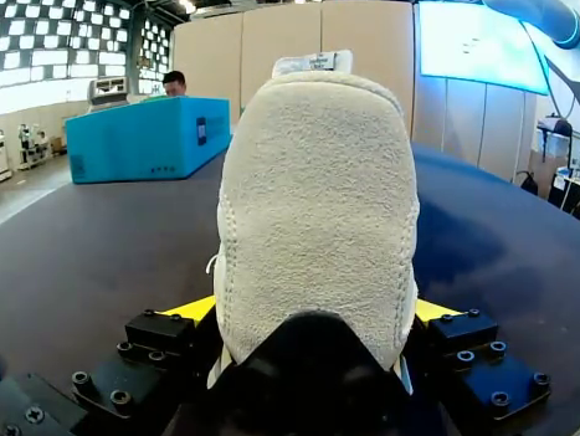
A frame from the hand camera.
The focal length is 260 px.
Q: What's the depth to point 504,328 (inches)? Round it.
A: 4 inches
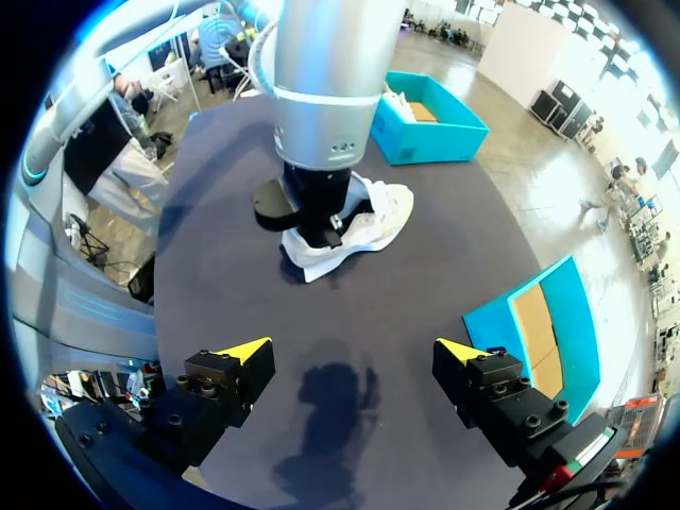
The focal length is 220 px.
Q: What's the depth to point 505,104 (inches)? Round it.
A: 112 inches
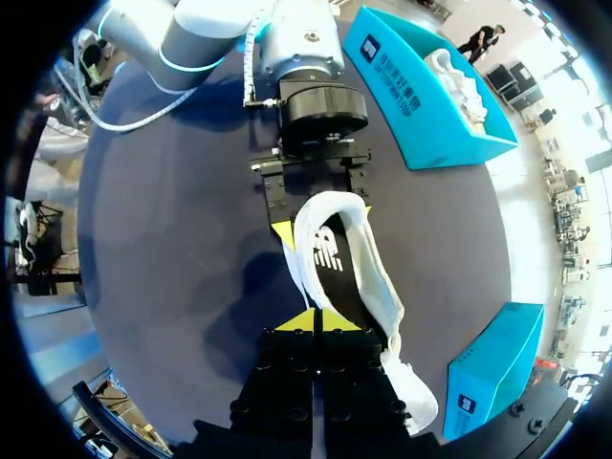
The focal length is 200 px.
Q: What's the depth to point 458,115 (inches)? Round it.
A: 7 inches
